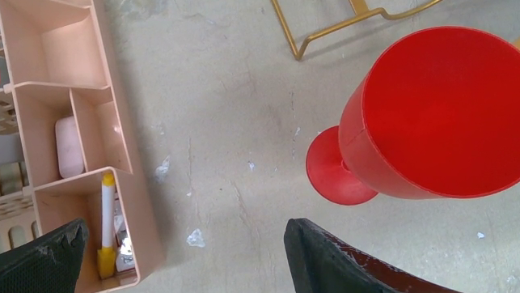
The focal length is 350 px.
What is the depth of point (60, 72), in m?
0.324
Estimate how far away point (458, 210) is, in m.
0.309
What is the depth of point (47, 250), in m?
0.112
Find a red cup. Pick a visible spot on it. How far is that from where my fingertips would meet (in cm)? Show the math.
Where the fingertips would meet: pixel (193, 225), depth ≈ 14.8 cm
Red cup: pixel (441, 135), depth ≈ 21.8 cm
Forward = object depth − fingertip depth = 21.8 − 14.8 = 7.0 cm
Right of the fingertips ≈ 15.4 cm
Down from the fingertips ≈ -4.5 cm
Straight-line distance = √(forward² + right² + down²) = √(7.0² + 15.4² + (-4.5)²) = 17.5 cm
